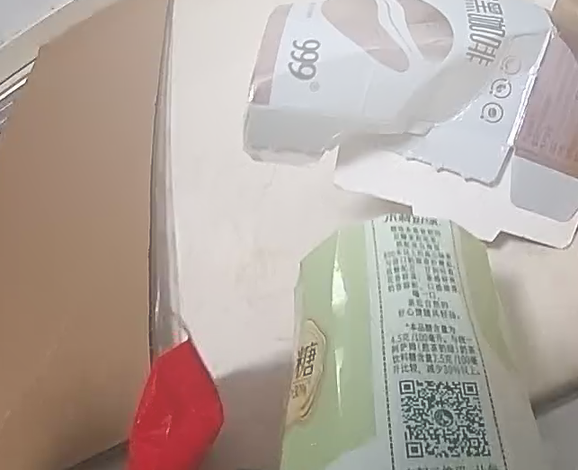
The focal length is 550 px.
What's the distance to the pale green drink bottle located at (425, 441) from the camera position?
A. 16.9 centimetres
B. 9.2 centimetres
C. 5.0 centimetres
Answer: B
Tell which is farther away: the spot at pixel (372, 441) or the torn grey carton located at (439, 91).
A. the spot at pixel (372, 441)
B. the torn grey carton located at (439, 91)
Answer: B
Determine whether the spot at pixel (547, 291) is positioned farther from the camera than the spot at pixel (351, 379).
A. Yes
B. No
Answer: A
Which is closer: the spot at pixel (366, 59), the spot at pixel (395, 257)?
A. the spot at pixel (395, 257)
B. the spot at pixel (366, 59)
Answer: A
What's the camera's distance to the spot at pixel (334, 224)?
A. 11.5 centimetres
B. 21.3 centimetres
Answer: B
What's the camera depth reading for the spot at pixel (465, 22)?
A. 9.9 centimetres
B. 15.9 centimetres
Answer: B
